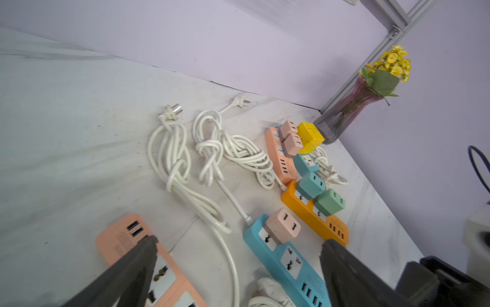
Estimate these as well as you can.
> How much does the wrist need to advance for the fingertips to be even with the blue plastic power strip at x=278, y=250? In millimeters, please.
124 millimeters
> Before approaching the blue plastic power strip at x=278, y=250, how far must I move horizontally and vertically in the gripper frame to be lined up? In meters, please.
0.063 meters right, 0.179 meters down
